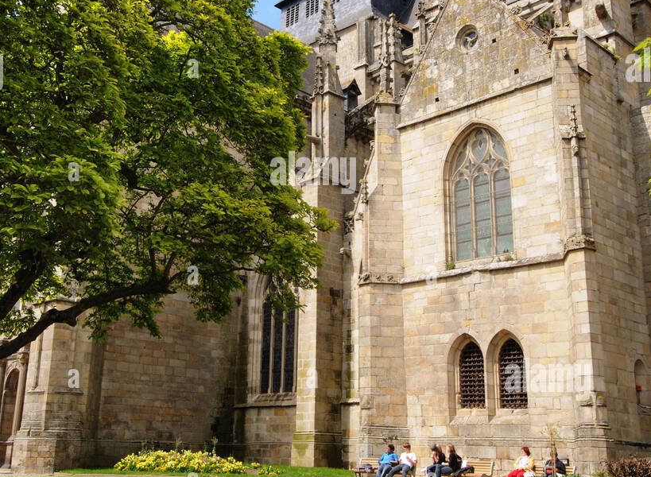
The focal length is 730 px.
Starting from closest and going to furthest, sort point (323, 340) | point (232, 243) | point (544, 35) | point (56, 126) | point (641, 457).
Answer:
point (56, 126) < point (232, 243) < point (641, 457) < point (544, 35) < point (323, 340)

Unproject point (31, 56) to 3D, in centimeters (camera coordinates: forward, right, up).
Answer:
(937, -382, 237)

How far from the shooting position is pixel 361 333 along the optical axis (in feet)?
63.7

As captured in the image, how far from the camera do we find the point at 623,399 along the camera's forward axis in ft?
54.9

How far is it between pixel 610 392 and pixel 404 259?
6.32 m

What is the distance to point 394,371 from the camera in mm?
19311

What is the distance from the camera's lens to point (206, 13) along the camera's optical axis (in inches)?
487

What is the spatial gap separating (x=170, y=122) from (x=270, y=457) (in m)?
14.4

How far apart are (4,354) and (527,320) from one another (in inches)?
455

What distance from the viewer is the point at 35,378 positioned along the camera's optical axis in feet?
66.5

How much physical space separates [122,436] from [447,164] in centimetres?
1239

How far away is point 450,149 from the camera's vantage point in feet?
65.6

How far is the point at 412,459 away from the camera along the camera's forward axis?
55.7 ft

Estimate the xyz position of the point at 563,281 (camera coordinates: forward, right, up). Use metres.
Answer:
(17.01, 5.46, -0.97)

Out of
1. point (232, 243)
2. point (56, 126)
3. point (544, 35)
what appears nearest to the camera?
point (56, 126)

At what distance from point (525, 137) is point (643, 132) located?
3.51 m

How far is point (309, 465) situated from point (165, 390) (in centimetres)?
549

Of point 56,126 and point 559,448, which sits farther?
point 559,448

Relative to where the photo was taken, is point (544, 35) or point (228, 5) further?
point (544, 35)

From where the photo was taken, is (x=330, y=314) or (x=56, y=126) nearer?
(x=56, y=126)

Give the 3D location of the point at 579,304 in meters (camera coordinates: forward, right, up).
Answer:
(16.32, 5.58, -1.45)

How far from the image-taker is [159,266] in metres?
20.3

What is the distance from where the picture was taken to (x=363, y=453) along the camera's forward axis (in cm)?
1839
